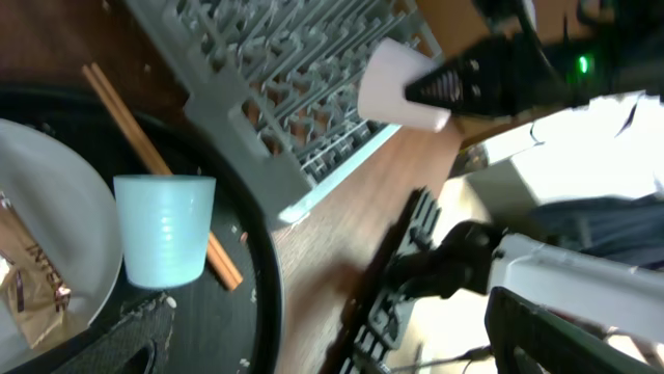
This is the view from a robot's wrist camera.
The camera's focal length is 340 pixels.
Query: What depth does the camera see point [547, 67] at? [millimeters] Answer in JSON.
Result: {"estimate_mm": 261}
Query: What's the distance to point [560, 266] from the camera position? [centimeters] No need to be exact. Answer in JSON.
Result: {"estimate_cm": 35}
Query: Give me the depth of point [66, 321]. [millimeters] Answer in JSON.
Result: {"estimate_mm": 225}
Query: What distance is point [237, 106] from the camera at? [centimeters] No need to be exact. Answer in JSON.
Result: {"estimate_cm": 33}
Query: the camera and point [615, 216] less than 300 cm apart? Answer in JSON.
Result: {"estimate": true}
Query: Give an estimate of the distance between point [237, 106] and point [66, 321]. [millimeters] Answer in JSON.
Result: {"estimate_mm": 219}
